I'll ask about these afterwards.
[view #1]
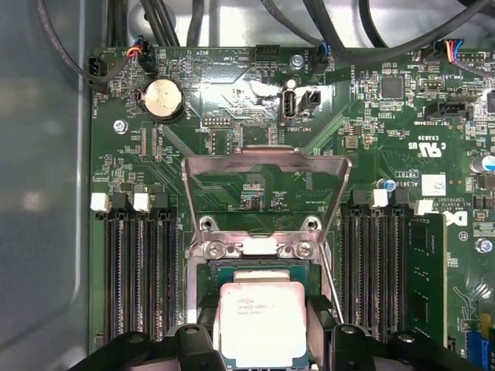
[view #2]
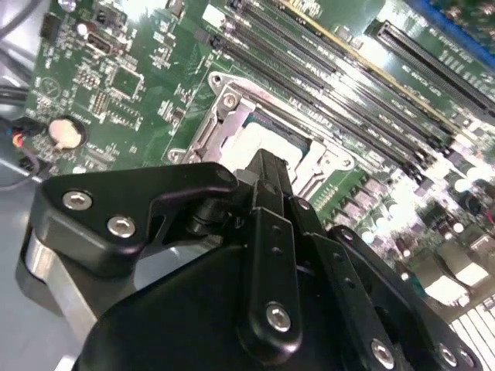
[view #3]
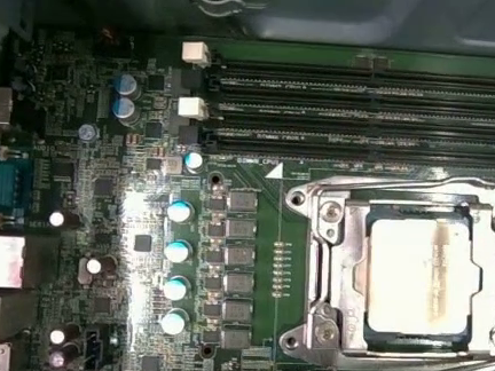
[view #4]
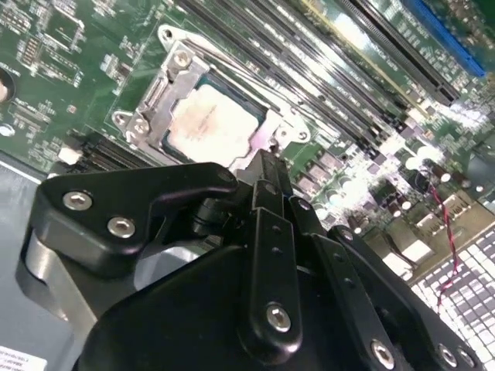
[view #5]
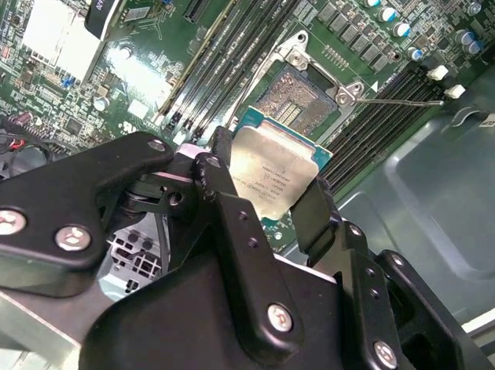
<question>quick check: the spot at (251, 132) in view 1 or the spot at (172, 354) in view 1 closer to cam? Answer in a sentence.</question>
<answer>Checking the spot at (251, 132) in view 1 against the spot at (172, 354) in view 1, the one with less depth is the spot at (172, 354) in view 1.</answer>
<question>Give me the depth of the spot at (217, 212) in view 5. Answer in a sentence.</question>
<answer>Along the camera's viewing axis, the spot at (217, 212) in view 5 is 3 inches out.</answer>
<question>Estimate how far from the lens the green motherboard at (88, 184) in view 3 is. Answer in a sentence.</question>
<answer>The camera is separated from the green motherboard at (88, 184) in view 3 by 7 inches.</answer>
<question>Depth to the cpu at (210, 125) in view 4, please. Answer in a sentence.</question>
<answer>Measured from the camera, the cpu at (210, 125) in view 4 is 7 inches away.</answer>
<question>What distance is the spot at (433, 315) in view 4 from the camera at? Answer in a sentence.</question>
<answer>The spot at (433, 315) in view 4 sits 4 inches from the camera.</answer>
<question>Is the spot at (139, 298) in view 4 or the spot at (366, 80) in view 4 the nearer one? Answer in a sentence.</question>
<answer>Weighing the spot at (139, 298) in view 4 against the spot at (366, 80) in view 4 for camera distance, the nearer is the spot at (139, 298) in view 4.</answer>
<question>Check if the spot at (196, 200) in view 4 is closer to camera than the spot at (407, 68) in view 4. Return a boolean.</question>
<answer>true</answer>
